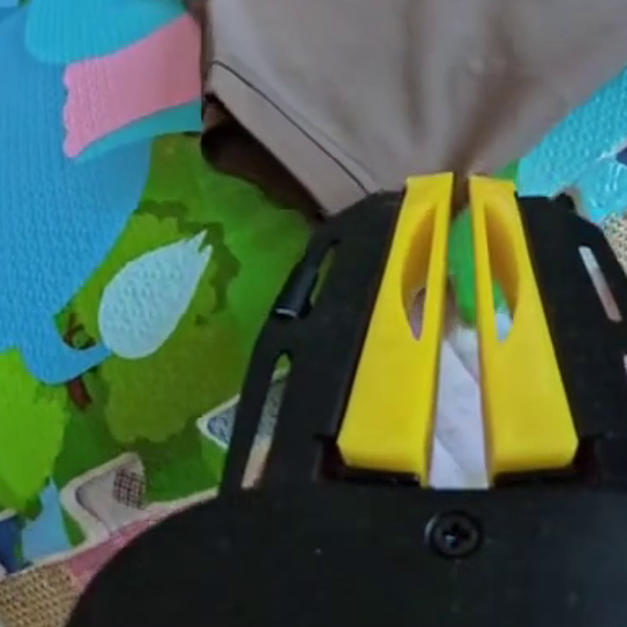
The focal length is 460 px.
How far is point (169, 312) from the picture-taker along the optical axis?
0.23m

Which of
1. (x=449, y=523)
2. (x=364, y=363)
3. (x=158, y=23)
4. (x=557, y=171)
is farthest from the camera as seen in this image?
(x=158, y=23)

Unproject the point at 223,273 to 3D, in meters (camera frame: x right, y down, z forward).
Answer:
(-0.045, -0.018, 0.231)

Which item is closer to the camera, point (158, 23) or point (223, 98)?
point (223, 98)

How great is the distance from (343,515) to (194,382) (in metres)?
0.17

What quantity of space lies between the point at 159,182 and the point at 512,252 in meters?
0.22

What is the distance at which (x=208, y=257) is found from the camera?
235 mm

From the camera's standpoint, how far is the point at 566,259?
0.08 m

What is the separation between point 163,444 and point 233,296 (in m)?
0.08

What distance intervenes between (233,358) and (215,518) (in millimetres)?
157

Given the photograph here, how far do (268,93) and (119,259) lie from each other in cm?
12.0

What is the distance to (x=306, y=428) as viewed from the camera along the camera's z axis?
76 mm

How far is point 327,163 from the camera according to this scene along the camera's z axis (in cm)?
21.5

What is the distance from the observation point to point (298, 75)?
242 mm

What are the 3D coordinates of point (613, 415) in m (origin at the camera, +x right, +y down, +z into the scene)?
(0.044, 0.019, 0.062)

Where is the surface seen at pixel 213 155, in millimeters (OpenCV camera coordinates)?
(-60, -85, 252)

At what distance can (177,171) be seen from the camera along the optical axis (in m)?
0.25

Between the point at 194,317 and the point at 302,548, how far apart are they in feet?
0.59

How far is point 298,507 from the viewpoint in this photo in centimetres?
6.2

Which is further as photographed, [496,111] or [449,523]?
[496,111]

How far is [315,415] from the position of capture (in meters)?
0.08

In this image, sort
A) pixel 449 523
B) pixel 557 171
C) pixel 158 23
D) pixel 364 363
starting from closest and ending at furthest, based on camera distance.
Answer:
pixel 449 523, pixel 364 363, pixel 557 171, pixel 158 23
